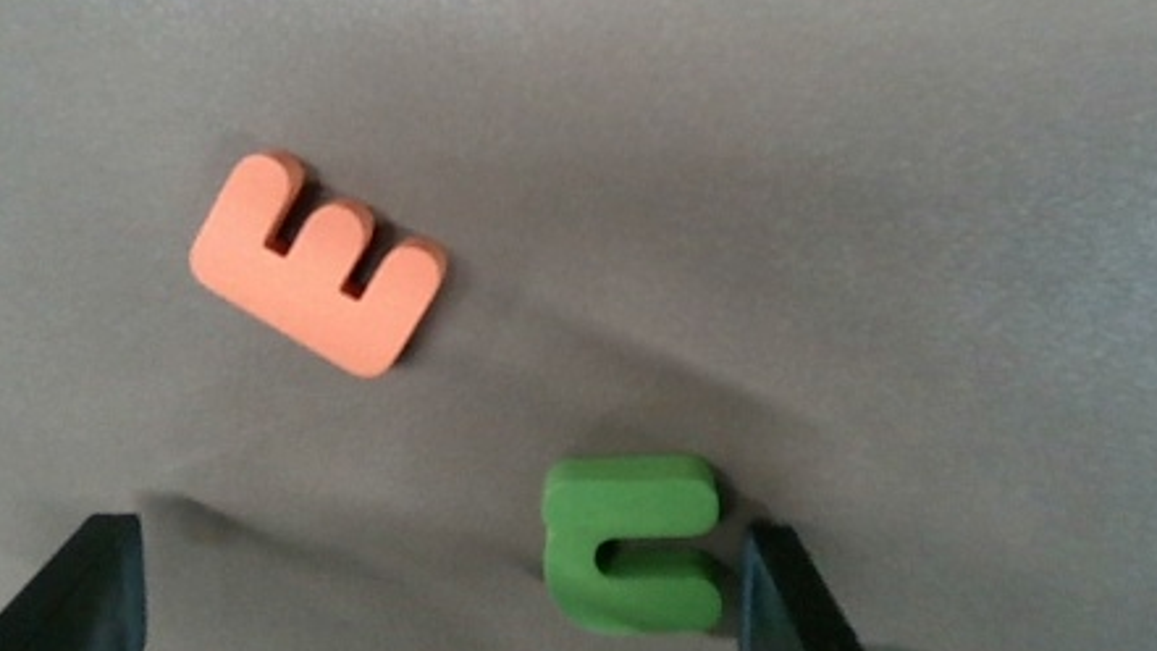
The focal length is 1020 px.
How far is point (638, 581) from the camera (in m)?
0.141
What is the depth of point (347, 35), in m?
0.139
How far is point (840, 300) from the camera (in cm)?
14.0
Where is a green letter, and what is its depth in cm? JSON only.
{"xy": [630, 489], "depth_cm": 13.9}
